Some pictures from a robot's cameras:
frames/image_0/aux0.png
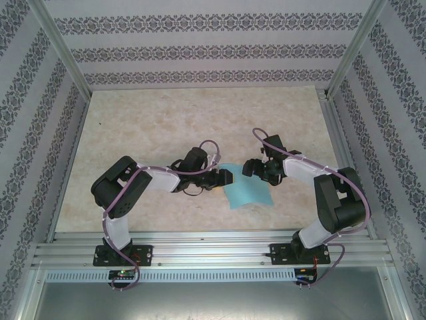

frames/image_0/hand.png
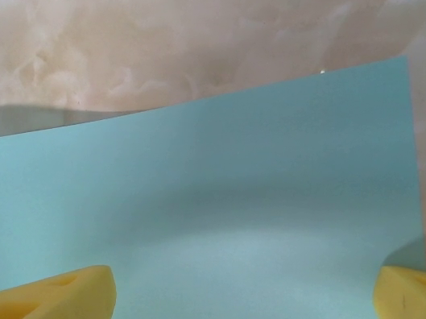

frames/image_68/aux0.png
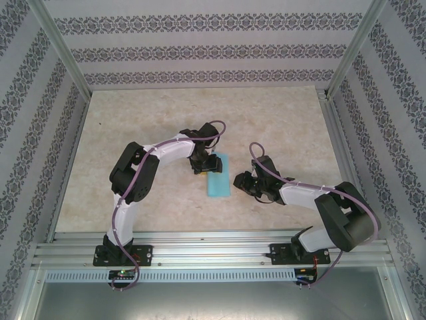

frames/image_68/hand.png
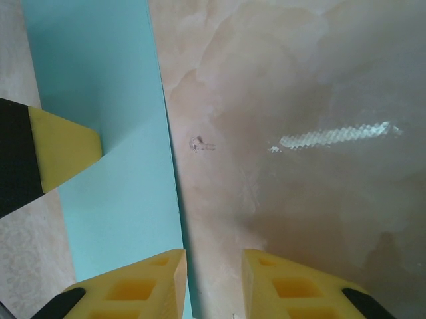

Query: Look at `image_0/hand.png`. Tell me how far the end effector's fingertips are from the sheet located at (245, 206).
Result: 2.2 cm
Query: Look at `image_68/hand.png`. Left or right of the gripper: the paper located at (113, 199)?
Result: left
